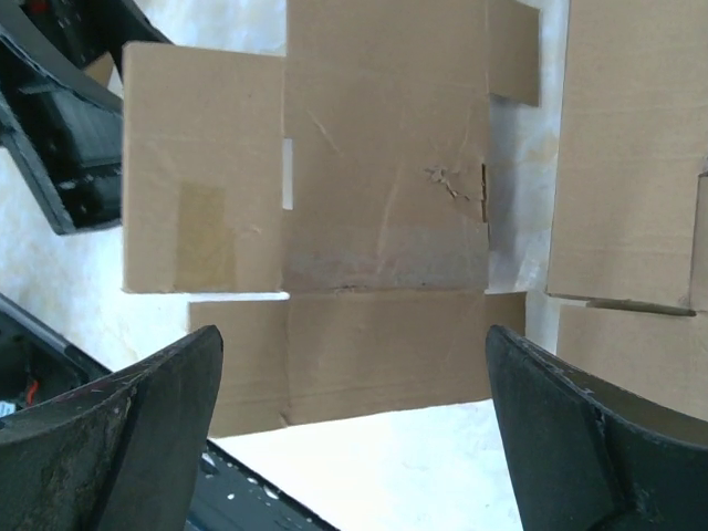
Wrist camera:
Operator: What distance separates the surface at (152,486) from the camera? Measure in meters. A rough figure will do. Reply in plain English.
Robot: 0.10 metres, roughly.
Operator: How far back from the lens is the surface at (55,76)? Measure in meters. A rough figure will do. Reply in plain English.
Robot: Its depth is about 0.18 metres.
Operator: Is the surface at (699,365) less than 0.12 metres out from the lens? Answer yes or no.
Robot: No
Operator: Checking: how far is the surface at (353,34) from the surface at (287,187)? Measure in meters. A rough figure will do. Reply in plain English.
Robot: I'd say 0.08 metres.
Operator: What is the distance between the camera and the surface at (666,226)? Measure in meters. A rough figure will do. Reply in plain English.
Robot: 0.21 metres.
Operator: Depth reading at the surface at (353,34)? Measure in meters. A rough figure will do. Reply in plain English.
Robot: The surface at (353,34) sits about 0.21 metres away.
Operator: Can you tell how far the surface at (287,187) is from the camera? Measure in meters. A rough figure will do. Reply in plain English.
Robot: I'd say 0.19 metres.
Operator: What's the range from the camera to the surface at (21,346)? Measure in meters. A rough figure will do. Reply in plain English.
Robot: Maybe 0.49 metres.
